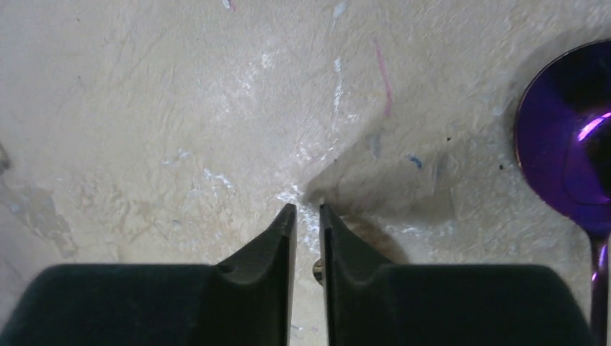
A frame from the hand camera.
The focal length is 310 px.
Q1. lateral offset of the purple spoon from the gripper fingers?
A1. Right: 7cm.

